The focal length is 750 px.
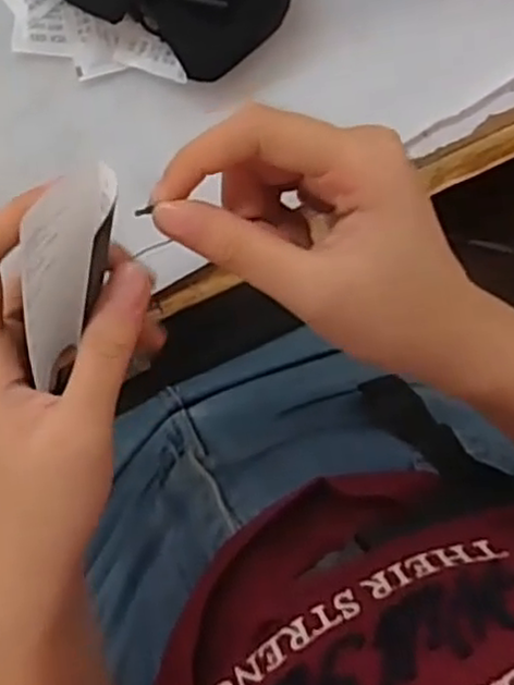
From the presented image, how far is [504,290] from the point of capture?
75.5cm

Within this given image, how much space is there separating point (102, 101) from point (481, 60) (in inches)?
8.55

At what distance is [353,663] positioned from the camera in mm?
300

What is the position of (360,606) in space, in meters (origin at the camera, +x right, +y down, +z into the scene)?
(0.037, 0.098, 0.324)

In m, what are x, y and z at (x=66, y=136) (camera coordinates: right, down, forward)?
(-0.105, -0.114, 0.394)

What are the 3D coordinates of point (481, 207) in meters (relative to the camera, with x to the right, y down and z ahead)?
(0.208, -0.134, 0.743)

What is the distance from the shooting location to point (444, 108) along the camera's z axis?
433 millimetres

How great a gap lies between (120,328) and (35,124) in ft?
0.635

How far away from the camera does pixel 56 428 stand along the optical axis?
0.254 m

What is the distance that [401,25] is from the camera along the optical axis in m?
0.425

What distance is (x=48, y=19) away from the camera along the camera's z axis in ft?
1.237

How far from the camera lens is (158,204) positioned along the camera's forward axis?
9.63 inches

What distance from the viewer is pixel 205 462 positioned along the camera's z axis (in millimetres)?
429

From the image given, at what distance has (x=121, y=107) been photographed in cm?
39.8

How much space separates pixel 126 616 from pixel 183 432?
4.11 inches

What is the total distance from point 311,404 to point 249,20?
8.85 inches
